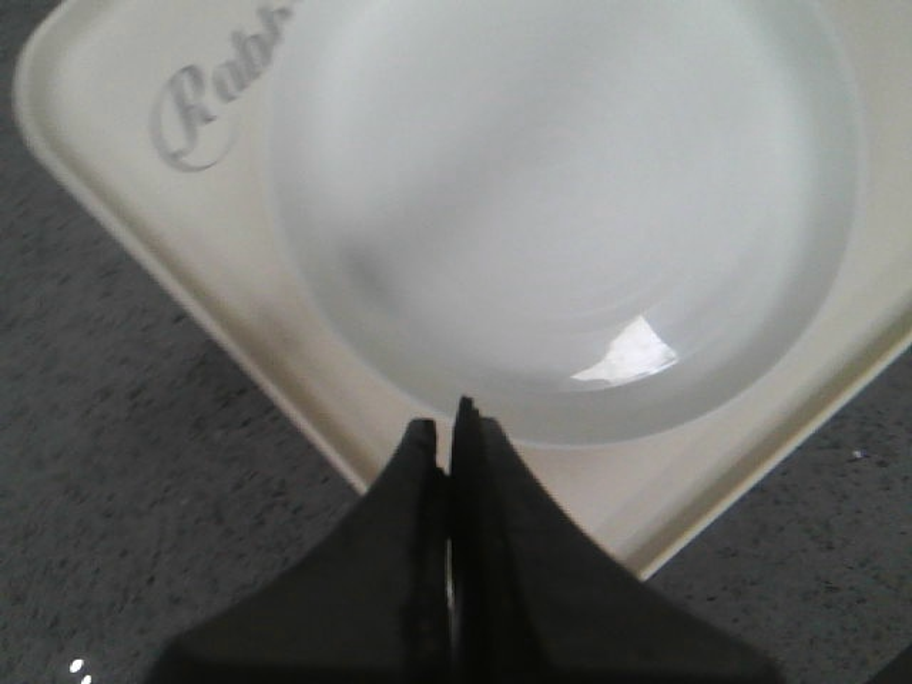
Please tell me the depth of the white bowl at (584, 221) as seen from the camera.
Approx. 234 millimeters.

